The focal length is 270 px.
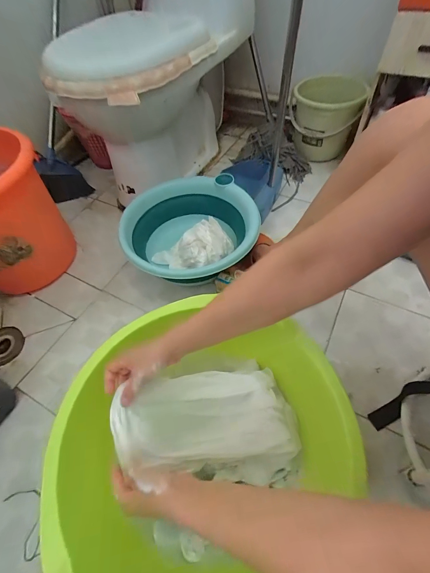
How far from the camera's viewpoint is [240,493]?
29.1 cm

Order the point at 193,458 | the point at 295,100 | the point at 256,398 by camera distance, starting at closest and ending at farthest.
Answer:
the point at 193,458
the point at 256,398
the point at 295,100

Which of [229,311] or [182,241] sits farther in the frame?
[182,241]

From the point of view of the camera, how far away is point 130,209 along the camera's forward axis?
735mm

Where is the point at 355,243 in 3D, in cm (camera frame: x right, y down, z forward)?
(14.3, -4.4, 27.6)

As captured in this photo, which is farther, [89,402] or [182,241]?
[182,241]

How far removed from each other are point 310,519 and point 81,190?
3.624ft

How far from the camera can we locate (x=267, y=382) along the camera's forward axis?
49.8cm

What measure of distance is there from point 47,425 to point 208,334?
45.2 cm

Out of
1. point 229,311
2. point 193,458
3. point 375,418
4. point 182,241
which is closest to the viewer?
point 229,311

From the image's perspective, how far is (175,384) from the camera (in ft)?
1.623

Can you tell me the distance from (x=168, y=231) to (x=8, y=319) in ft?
1.640

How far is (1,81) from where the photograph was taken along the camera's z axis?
758 millimetres

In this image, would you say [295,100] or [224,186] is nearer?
[224,186]

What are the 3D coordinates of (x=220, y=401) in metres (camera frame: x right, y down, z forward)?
(0.009, 0.206, 0.483)

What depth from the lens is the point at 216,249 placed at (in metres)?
0.710

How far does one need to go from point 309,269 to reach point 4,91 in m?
1.037

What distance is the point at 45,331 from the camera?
70.3 centimetres

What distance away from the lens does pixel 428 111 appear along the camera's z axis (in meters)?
0.715

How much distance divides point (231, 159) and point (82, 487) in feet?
3.611

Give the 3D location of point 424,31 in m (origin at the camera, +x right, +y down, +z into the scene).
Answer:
(0.464, -0.566, 0.597)

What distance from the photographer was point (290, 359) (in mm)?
573

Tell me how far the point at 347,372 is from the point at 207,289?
1.261 ft
